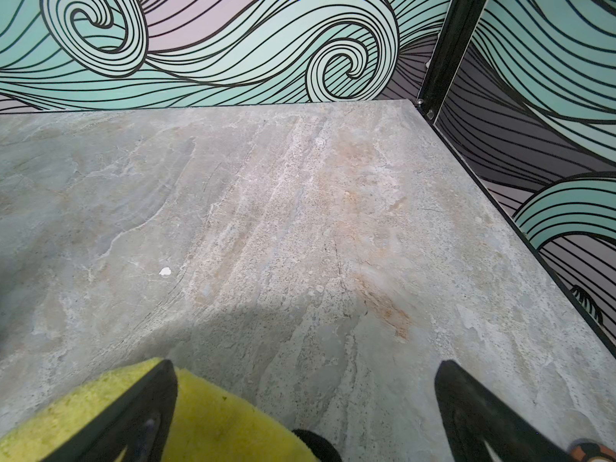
The point at (259, 185) sits 11 inches from the camera.
The point at (168, 121) sits 13 inches from the camera.
The camera is separated from the point at (77, 215) by 9 inches.
